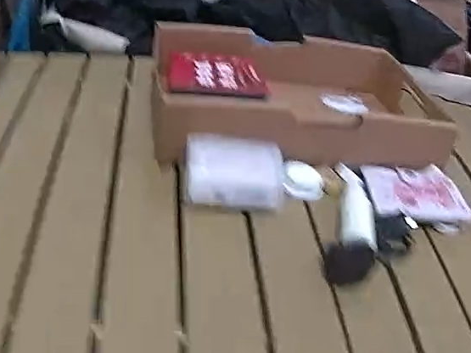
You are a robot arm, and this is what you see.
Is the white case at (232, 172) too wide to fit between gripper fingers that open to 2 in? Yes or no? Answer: Yes
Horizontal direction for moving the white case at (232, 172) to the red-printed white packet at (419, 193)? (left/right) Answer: Right
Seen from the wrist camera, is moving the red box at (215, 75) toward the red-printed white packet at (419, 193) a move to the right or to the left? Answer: Right
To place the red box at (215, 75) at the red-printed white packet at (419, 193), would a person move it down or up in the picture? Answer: Down
